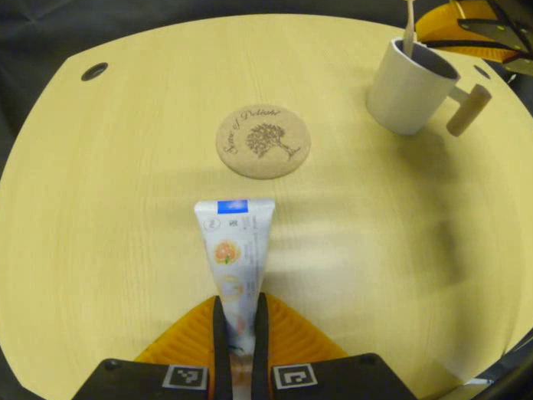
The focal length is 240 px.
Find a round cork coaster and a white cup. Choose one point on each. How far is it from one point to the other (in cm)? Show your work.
Round cork coaster: pixel (263, 134), depth ≈ 21.8 cm
White cup: pixel (416, 80), depth ≈ 14.9 cm
Gap across the image ≈ 14.4 cm
Depth gap = 21.8 − 14.9 = 6.9 cm
Total distance = √(gap across the image² + depth gap²) = √(14.4² + 6.9²) = 16.0 cm
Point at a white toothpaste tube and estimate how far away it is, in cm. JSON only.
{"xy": [236, 220], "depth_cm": 11.0}
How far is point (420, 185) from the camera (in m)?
0.187
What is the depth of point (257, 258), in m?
0.108
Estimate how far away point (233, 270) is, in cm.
10.8
